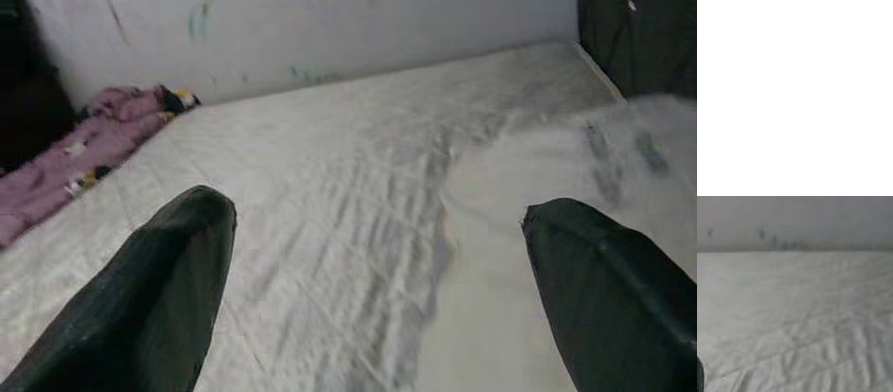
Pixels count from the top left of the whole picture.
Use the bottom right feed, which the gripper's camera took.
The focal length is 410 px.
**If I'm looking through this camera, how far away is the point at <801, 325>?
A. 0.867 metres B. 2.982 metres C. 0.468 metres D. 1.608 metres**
A.

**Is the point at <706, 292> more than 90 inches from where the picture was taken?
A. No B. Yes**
A.

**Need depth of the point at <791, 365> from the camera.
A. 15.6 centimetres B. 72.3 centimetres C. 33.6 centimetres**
B.

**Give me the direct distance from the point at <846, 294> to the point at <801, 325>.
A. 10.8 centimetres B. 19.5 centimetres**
B.

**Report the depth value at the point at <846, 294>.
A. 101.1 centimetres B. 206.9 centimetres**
A.

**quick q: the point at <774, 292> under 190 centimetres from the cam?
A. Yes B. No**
A.

